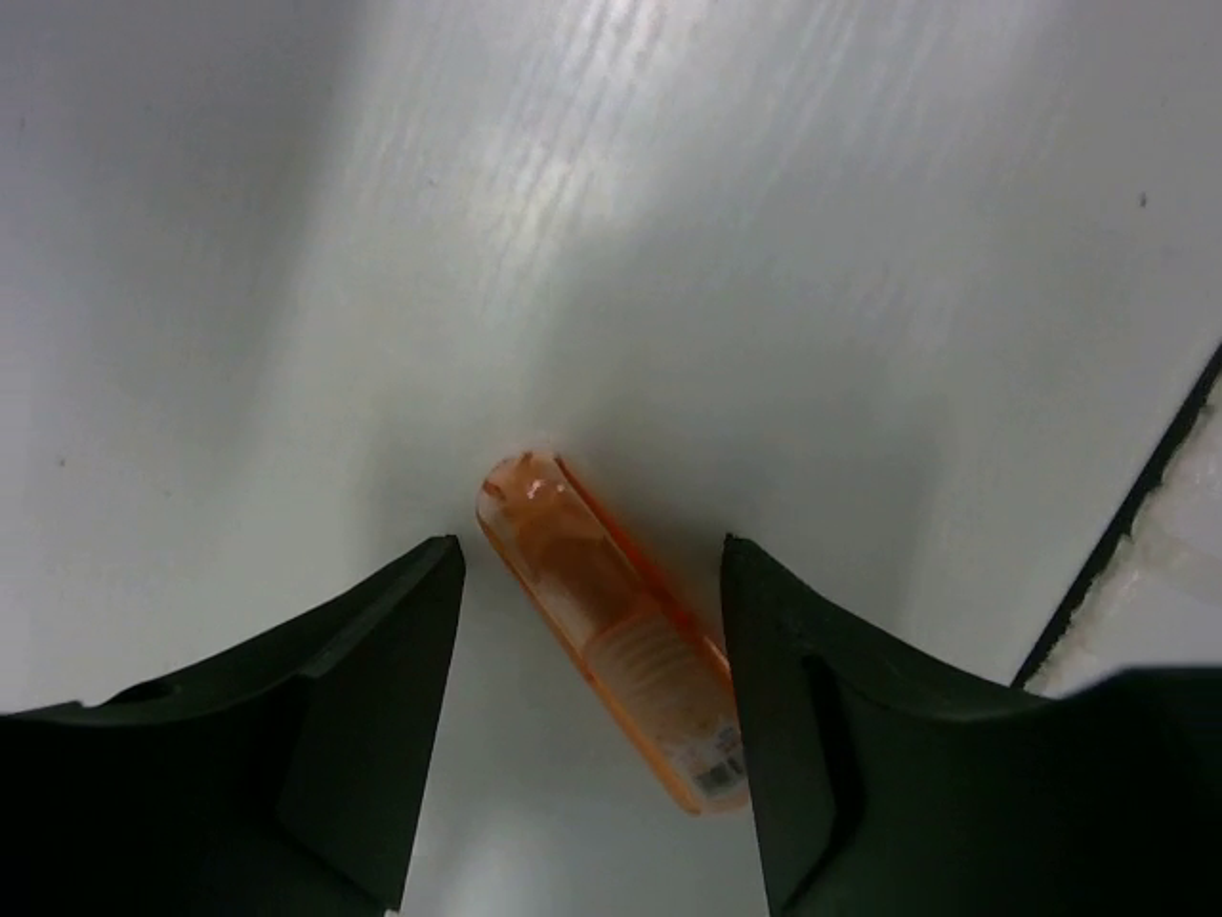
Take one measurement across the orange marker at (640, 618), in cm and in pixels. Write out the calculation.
Physical size ≈ 2.4 cm
Edge pixels: (578, 665), (675, 594)
Size in pixels = sqrt((675 - 578)^2 + (665 - 594)^2) = 120 px
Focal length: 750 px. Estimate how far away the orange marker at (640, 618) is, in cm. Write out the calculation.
Depth = focal length * physical size / size in pixels = 750 * 2.4 / 120 = 15.0 cm
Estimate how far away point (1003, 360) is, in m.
0.140
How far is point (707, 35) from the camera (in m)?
0.127
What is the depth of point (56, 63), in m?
0.129
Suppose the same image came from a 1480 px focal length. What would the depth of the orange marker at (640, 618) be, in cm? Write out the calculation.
Depth = focal length * physical size / size in pixels = 1480 * 2.4 / 120 = 29.6 cm
